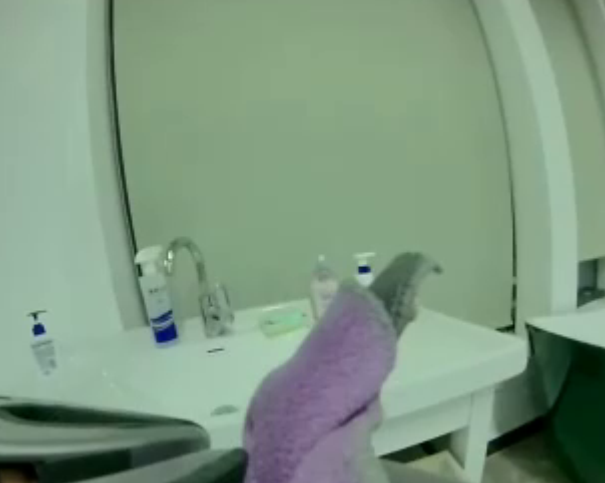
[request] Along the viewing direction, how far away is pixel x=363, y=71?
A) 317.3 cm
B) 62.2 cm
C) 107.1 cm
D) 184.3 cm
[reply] C
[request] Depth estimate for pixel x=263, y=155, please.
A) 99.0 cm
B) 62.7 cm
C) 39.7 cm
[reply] A
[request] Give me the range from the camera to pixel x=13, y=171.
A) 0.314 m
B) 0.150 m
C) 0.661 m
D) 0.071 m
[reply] C
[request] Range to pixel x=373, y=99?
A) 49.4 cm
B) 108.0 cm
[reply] B
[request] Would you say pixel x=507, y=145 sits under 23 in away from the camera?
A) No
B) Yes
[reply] A
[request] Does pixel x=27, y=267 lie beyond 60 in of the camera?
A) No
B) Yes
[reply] A
